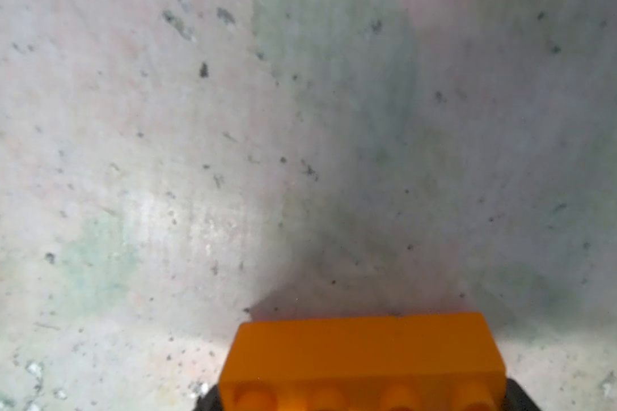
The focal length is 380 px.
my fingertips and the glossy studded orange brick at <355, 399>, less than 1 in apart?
Yes.
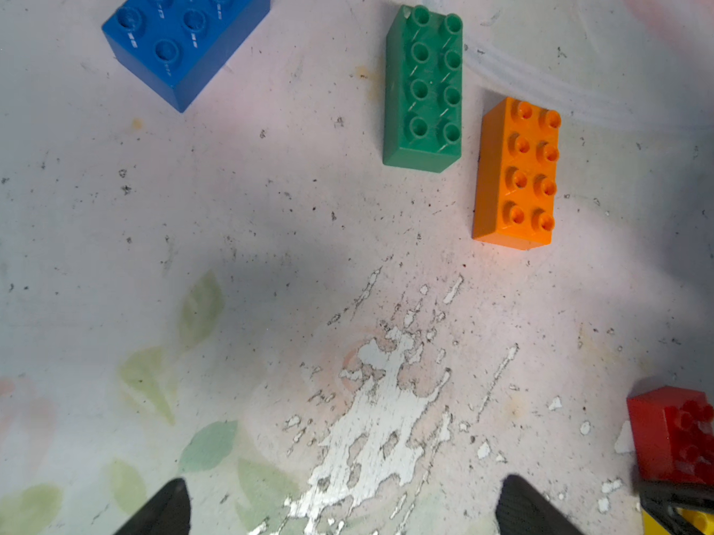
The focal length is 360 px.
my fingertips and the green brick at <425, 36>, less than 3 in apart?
No.
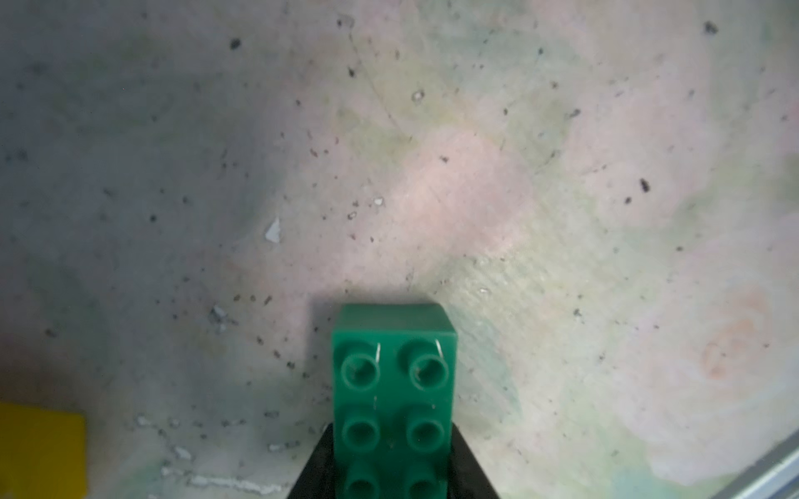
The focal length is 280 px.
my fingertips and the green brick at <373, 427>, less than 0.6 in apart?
No.
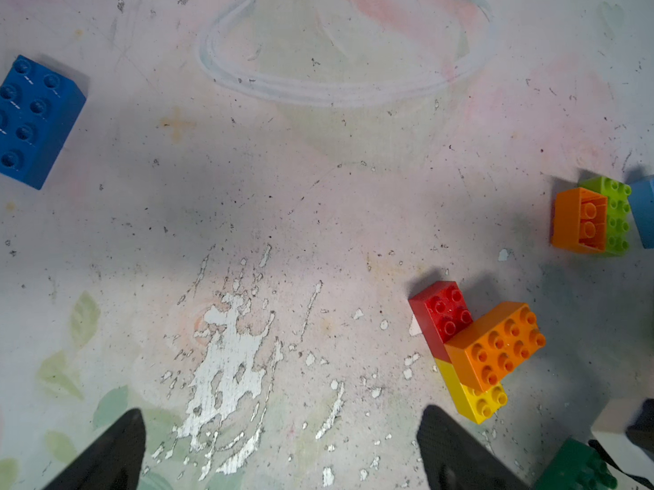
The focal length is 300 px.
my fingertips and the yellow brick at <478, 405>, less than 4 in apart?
No.
